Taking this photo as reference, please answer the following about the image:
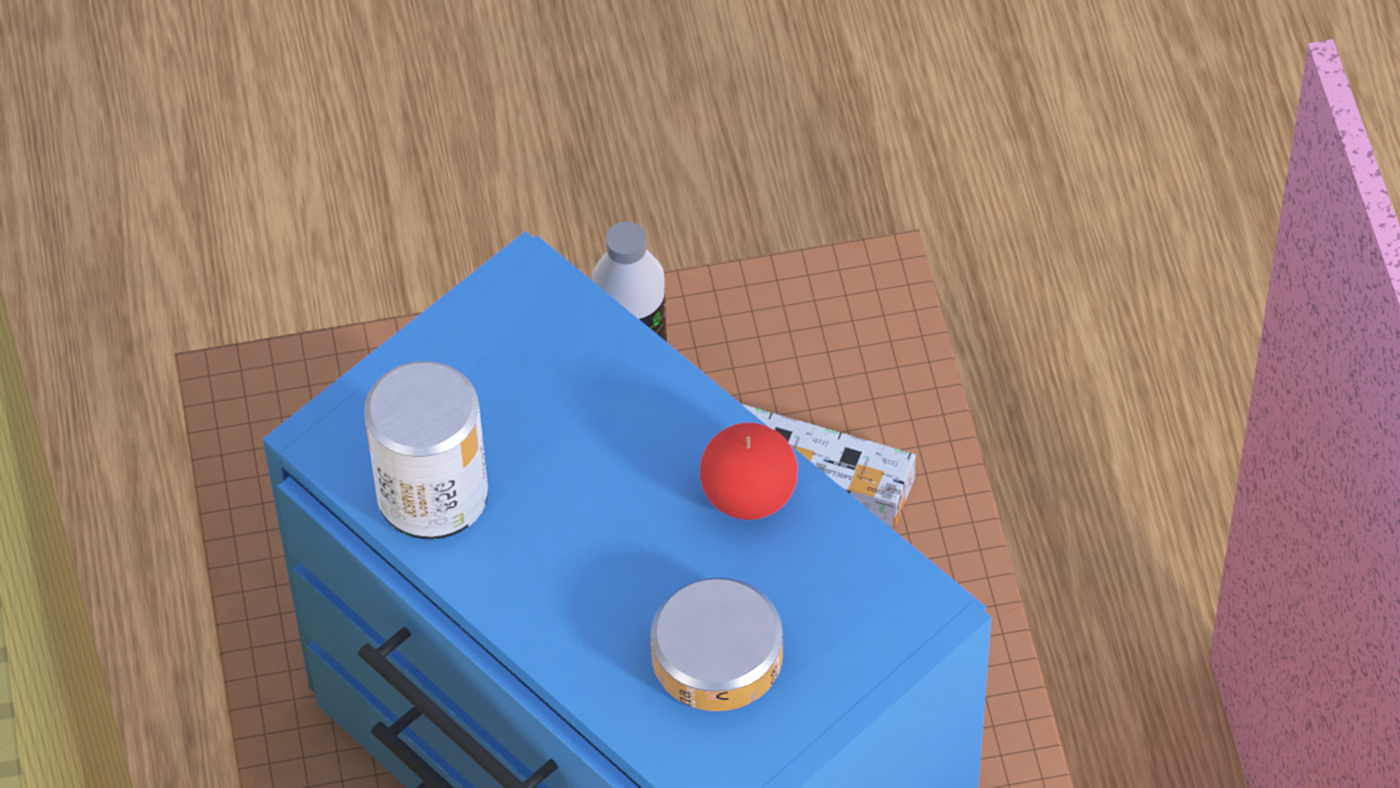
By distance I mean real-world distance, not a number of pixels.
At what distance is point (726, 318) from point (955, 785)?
53.5 centimetres

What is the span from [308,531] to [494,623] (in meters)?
0.171

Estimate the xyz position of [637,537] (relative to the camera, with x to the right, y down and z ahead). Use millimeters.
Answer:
(-41, 95, 2821)

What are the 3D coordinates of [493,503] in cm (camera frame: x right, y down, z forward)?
(-13.8, 7.3, 283.8)

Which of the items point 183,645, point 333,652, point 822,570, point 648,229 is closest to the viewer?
point 822,570

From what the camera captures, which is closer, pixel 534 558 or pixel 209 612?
pixel 534 558

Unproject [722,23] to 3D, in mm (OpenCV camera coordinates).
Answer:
(24, -393, 4510)

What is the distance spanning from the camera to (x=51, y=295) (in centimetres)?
432.7

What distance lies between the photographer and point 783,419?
3230 mm

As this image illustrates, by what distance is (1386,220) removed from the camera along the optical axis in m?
3.193

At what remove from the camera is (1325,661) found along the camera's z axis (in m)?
3.584

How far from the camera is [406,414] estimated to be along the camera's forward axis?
2.746 meters

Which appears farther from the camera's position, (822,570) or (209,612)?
(209,612)

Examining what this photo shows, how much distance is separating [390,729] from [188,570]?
1.245m

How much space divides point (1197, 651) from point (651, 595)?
1.377m

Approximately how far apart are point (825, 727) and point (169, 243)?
5.835 feet

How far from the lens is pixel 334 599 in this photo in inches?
115.89

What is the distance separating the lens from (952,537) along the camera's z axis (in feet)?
10.532

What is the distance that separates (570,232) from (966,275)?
0.408 metres

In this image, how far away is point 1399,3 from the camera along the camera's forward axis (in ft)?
14.794

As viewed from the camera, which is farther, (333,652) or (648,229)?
(648,229)

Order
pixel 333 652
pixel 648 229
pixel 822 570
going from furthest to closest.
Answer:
pixel 648 229 > pixel 333 652 > pixel 822 570

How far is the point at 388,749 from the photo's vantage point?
120.20 inches
